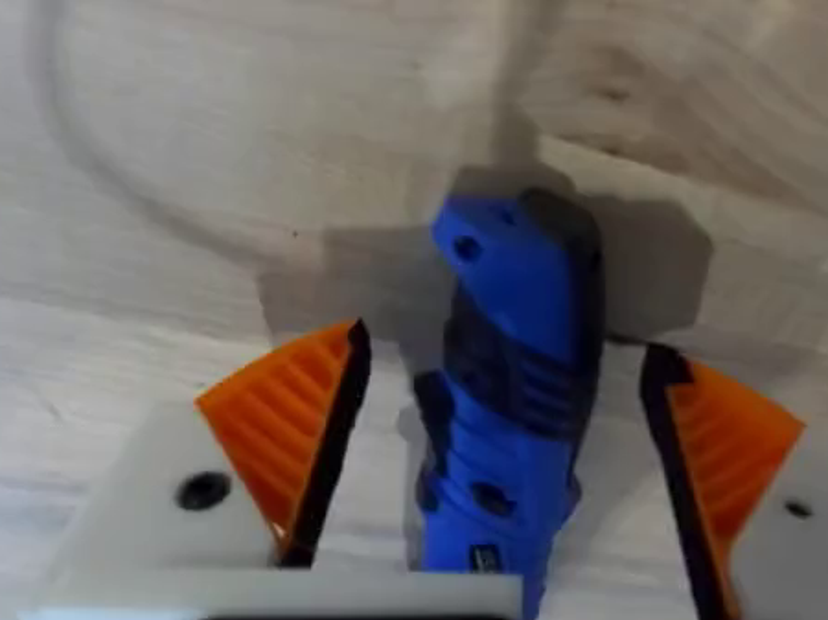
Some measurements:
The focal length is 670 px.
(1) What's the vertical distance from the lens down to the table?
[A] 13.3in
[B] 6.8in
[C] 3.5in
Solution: B
